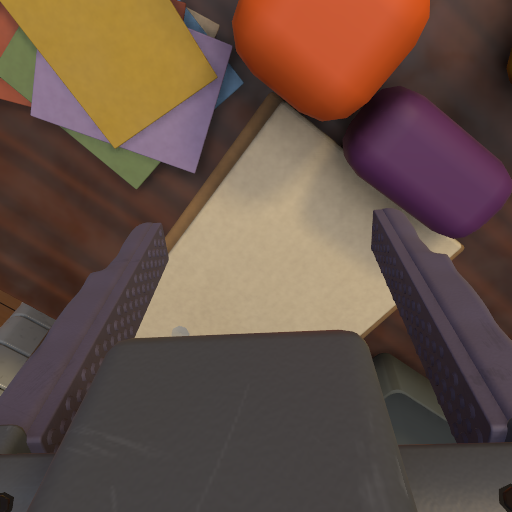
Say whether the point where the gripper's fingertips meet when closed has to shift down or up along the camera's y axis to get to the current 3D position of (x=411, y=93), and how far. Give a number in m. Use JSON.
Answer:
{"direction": "up", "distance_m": 0.087}

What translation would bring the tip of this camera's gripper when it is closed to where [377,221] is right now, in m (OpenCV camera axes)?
(0.040, -0.004, -0.014)

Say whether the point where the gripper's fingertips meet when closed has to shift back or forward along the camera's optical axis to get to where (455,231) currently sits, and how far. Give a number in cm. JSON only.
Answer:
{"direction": "forward", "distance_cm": 10.8}

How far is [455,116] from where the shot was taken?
29.7 centimetres

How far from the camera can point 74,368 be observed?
0.315 feet

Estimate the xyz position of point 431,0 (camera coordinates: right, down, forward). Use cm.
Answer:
(10.9, -15.9, 26.5)

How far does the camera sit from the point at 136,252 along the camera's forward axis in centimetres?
14.5

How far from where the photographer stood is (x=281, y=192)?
0.32 metres

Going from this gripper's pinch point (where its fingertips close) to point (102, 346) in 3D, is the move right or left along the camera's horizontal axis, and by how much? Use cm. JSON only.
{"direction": "left", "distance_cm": 4.3}

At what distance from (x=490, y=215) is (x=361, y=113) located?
10.5 centimetres

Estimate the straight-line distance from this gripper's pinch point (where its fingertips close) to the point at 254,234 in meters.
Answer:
0.17

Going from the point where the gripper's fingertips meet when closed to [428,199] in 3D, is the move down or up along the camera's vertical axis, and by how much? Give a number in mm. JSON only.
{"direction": "up", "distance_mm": 27}

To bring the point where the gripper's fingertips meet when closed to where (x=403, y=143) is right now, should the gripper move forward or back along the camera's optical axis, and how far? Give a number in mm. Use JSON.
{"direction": "forward", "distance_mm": 80}

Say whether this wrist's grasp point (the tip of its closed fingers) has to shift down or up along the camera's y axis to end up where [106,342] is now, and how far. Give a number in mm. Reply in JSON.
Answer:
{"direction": "down", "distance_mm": 30}

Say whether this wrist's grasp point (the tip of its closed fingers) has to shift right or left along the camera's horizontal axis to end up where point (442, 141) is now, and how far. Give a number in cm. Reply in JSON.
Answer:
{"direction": "right", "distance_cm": 10.4}

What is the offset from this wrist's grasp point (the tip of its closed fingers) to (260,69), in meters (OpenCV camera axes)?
(-0.002, -0.090, 0.056)

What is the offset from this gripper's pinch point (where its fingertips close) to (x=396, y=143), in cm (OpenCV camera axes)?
(7.7, -5.7, 8.0)

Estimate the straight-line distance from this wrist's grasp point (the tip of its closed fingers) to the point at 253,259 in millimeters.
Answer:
178

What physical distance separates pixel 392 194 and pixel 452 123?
53 millimetres

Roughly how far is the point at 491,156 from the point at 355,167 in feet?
0.27
